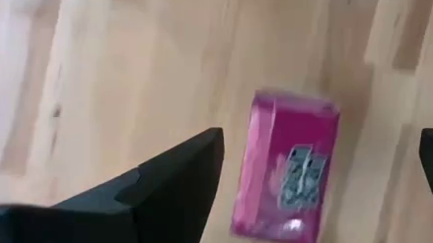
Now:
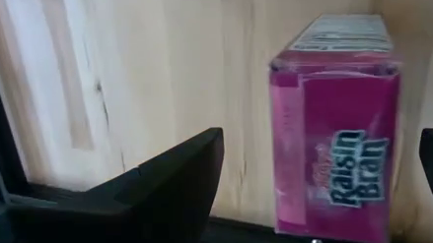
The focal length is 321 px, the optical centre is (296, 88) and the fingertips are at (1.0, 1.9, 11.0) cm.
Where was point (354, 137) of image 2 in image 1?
[304, 151]
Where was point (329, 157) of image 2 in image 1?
[284, 167]
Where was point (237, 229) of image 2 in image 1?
out of view
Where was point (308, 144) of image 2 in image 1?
[270, 155]
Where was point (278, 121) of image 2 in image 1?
[253, 137]
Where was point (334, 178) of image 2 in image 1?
[286, 183]
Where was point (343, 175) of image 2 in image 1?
[293, 180]
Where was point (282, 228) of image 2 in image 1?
[234, 229]
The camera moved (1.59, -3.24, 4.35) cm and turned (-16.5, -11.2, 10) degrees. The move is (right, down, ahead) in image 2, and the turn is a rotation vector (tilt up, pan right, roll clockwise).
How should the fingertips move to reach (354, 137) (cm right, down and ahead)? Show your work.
Same point in image 1: (304, 151)
Lens distortion: small
Without the rotation = (304, 151) rotated by (16.5, 11.2, -10) degrees = (370, 50)
Parallax in y = 50 - 137 = -87 px
Pixels from centre = 50 - 88 = -38 px
Depth = (focal length · move down - pixels from centre · move ahead) / parallax = (321 · (-3.24) - (-38) · 4.35) / (-87) = (-1040.04 - (-165.3)) / (-87) = -874.74 / (-87) = 10.1 cm
Right of the camera = (x - centre x) · depth / focal length = (354 - 296) · 10.1 / 321 = 1.8 cm
Down from the camera = (y - centre y) · depth / focal length = (137 - 88) · 10.1 / 321 = 1.5 cm
Offset = (right, down, depth) - fingertips = (1.8, 1.5, 10.1) - (1.0, 1.9, 11.0) = (0.8, -0.4, -0.9) cm
Would the fingertips close on that exact spot? yes
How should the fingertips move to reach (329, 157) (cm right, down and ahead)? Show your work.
Same point in image 1: (284, 167)
Lens distortion: small
Without the rotation = (284, 167) rotated by (16.5, 11.2, -10) degrees = (353, 69)
Parallax in y = 69 - 157 = -88 px
Pixels from centre = 69 - 88 = -19 px
Depth = (focal length · move down - pixels from centre · move ahead) / parallax = (321 · (-3.24) - (-19) · 4.35) / (-88) = (-1040.04 - (-82.65)) / (-88) = -957.39 / (-88) = 10.9 cm
Right of the camera = (x - centre x) · depth / focal length = (329 - 296) · 10.9 / 321 = 1.1 cm
Down from the camera = (y - centre y) · depth / focal length = (157 - 88) · 10.9 / 321 = 2.3 cm
Offset = (right, down, depth) - fingertips = (1.1, 2.3, 10.9) - (1.0, 1.9, 11.0) = (0.1, 0.4, -0.1) cm
Would the fingertips close on that exact spot? yes
